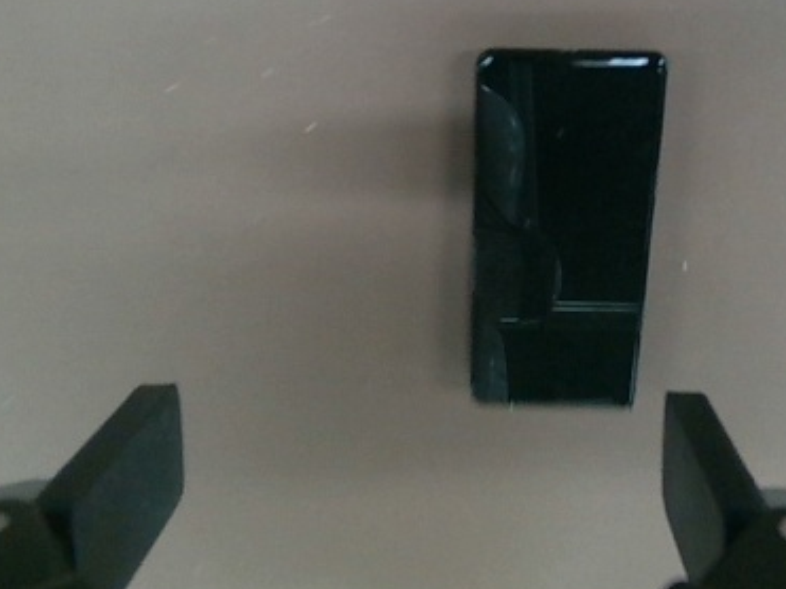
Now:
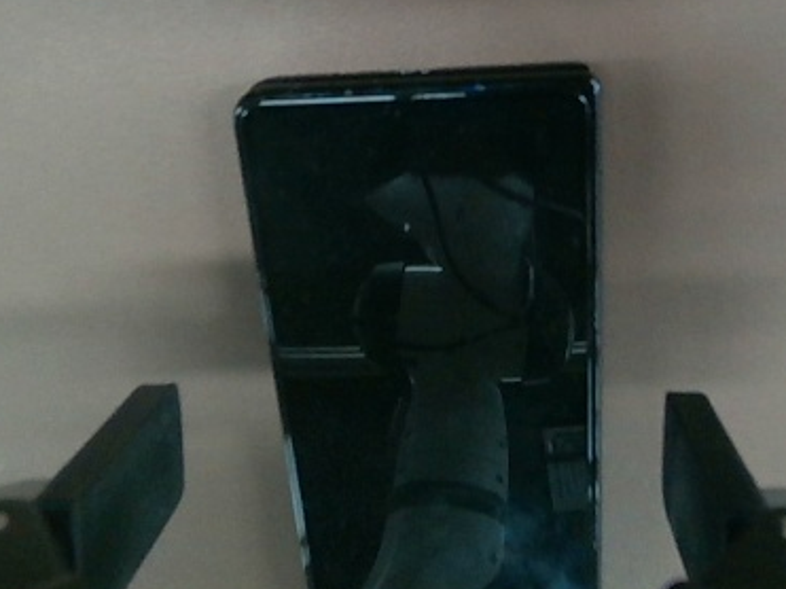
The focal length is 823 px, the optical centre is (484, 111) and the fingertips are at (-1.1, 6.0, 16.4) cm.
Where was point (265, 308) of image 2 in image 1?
[472, 186]
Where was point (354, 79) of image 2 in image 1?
[539, 50]
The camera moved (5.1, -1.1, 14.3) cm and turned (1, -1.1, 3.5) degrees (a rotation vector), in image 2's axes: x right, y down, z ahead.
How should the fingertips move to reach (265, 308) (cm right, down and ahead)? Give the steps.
Match in image 1: (472, 186)
Lens distortion: small
Corrected for the turn = (472, 186) rotated by (-1, 1.1, -3.5) degrees = (493, 201)
Shift in x = 493 - 265 = 228 px
Pixels from centre = 493 - 484 = 9 px
Depth = (focal length · move right - pixels from centre · move ahead) / shift = (823 · 5.1 - 9 · 14.3) / 228 = (4197.3 - 128.7) / 228 = 4068.6 / 228 = 17.8 cm
Right of the camera = (x - centre x) · depth / focal length = (265 - 484) · 17.8 / 823 = -4.7 cm
Down from the camera = (y - centre y) · depth / focal length = (308 - 111) · 17.8 / 823 = 4.3 cm
Offset = (right, down, depth) - fingertips = (-4.7, 4.3, 17.8) - (-1.1, 6.0, 16.4) = (-3.6, -1.7, 1.4) cm
Between the fingers? no
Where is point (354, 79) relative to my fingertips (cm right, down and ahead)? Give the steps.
Match in image 1: (539, 50)
Lens distortion: small
Corrected for the turn = (539, 50) rotated by (-1, 1.1, -3.5) degrees = (551, 61)
Shift in x = 551 - 354 = 197 px
Pixels from centre = 551 - 484 = 67 px
Depth = (focal length · move right - pixels from centre · move ahead) / shift = (823 · 5.1 - 67 · 14.3) / 197 = (4197.3 - 958.1) / 197 = 3239.2 / 197 = 16.4 cm
Right of the camera = (x - centre x) · depth / focal length = (354 - 484) · 16.4 / 823 = -2.6 cm
Down from the camera = (y - centre y) · depth / focal length = (79 - 111) · 16.4 / 823 = -0.6 cm
Offset = (right, down, depth) - fingertips = (-2.6, -0.6, 16.4) - (-1.1, 6.0, 16.4) = (-1.5, -6.6, 0.0) cm
Between the fingers? no
